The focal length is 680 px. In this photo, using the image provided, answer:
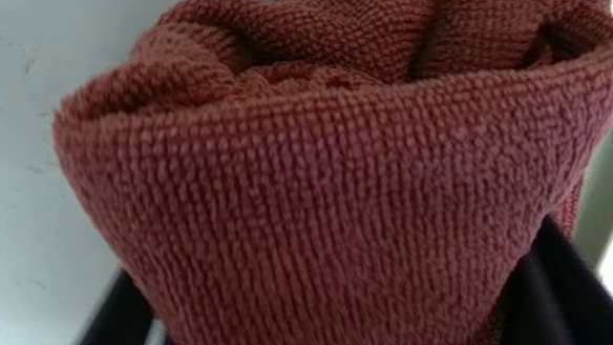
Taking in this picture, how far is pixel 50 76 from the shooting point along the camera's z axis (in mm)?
129

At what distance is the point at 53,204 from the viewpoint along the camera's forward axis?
0.14 m

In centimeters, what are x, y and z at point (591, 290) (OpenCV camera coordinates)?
(4.3, 1.8, 10.3)

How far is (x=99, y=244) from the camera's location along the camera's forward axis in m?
0.15

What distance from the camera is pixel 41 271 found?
15.2cm

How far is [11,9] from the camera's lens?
0.12 metres

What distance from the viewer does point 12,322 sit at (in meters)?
0.16

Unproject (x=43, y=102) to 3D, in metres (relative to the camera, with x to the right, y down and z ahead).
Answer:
(-0.051, -0.013, 0.131)

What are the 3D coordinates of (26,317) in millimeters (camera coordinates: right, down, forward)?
(-67, 35, 158)

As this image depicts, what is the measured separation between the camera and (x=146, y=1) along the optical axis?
0.405ft

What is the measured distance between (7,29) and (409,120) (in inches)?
3.15

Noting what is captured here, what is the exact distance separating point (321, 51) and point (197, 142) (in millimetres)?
37

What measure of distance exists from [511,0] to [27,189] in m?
0.10

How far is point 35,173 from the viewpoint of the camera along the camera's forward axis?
139 mm

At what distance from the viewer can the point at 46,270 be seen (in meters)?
0.15
